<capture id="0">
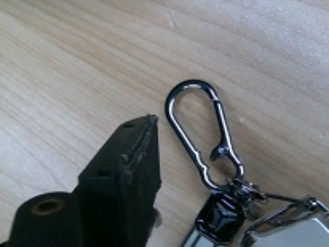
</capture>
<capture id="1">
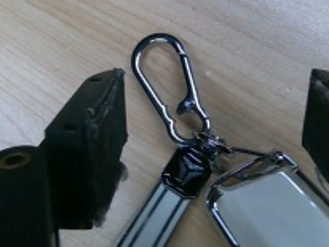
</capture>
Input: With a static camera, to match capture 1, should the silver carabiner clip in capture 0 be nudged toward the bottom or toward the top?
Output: toward the top
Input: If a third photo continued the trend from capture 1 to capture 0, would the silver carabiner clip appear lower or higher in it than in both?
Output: lower
